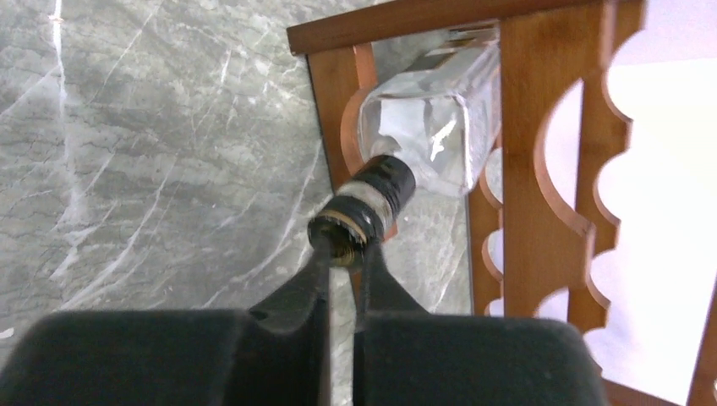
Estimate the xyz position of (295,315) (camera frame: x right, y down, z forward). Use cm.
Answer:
(-1.4, 2.3, 7.4)

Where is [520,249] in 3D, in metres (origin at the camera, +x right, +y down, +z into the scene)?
(0.075, 0.024, 0.177)

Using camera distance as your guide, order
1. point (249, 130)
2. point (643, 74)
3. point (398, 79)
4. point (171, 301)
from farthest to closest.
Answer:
point (643, 74) → point (398, 79) → point (249, 130) → point (171, 301)

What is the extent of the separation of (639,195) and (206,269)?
549 mm

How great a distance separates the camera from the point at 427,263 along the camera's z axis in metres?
0.376

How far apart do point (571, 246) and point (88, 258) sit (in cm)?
20.1

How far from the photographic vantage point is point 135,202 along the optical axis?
0.507 feet

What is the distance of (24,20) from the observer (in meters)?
0.122

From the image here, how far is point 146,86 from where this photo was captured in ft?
0.501

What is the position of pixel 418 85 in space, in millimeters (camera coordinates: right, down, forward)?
(31, -68, 213)

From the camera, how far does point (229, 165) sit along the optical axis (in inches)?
7.36

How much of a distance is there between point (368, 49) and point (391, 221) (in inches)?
3.70

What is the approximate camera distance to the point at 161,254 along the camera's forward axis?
16.5 centimetres

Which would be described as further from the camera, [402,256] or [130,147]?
[402,256]

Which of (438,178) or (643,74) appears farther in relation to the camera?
(643,74)

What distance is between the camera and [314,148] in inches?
9.15

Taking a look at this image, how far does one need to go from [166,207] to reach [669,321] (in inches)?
22.53

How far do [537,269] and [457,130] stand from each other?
81 mm

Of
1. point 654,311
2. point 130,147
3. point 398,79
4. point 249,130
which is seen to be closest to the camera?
point 130,147

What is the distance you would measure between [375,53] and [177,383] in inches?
10.58

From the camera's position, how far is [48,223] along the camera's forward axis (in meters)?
0.132

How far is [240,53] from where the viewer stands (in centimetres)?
18.4

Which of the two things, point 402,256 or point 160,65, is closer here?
point 160,65

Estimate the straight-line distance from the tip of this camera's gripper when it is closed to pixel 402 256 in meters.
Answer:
0.192

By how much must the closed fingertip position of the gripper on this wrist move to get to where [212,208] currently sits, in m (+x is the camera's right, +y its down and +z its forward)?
(-0.070, -0.015, 0.033)

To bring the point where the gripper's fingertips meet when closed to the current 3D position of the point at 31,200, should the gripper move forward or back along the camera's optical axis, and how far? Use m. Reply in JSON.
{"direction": "back", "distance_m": 0.021}

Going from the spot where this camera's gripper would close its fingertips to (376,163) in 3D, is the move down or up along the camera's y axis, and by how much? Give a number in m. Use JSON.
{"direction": "up", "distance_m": 0.037}
